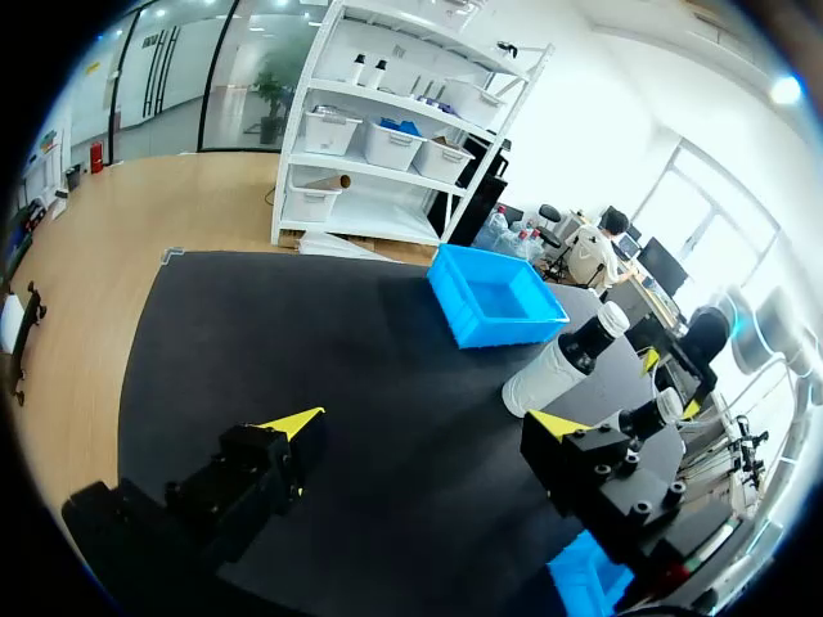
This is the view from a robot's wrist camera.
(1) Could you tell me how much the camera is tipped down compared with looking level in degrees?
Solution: 42 deg
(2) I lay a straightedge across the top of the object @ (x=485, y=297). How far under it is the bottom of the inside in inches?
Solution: 2.7 inches
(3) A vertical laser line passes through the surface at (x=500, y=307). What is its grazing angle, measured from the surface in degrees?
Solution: 89 deg
